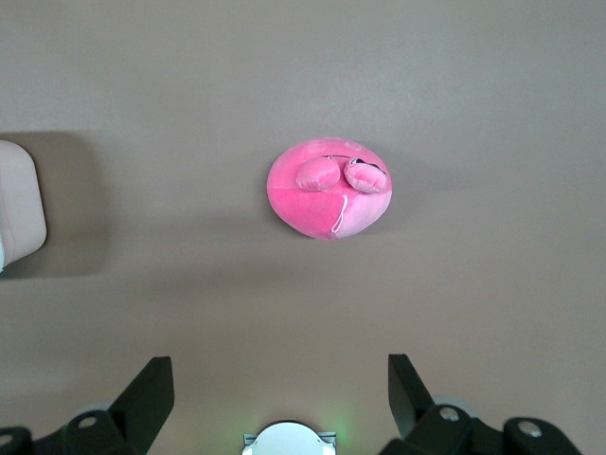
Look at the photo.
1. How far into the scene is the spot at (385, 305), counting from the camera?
67.7 centimeters.
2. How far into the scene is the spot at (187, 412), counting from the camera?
73.0 centimeters.
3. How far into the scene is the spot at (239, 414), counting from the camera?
72.9 centimeters.
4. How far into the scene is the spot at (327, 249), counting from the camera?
65.7 centimeters.
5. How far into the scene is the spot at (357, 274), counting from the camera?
66.6 centimeters.
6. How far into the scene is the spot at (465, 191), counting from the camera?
63.3 centimeters.
